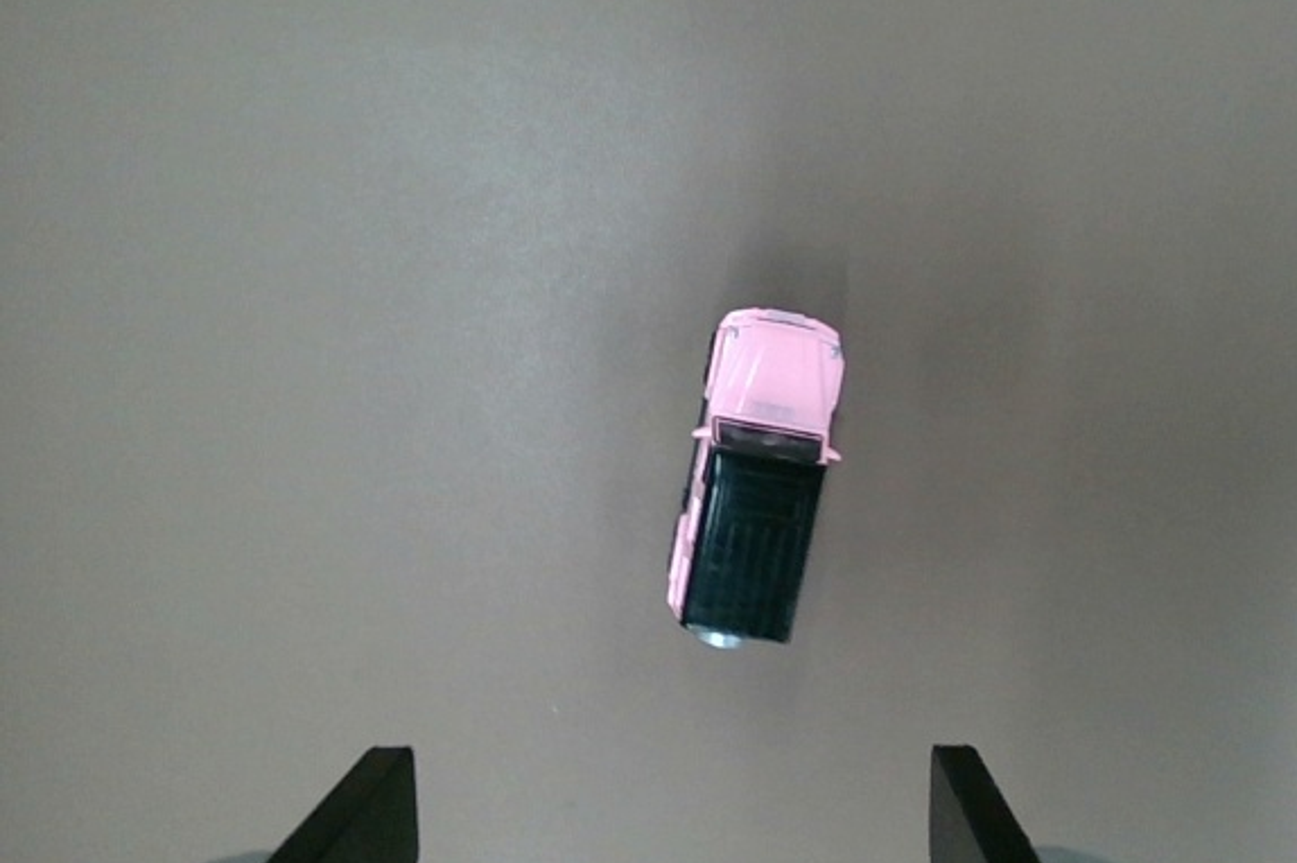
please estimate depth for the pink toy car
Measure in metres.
0.328m

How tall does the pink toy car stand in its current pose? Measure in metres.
0.048m

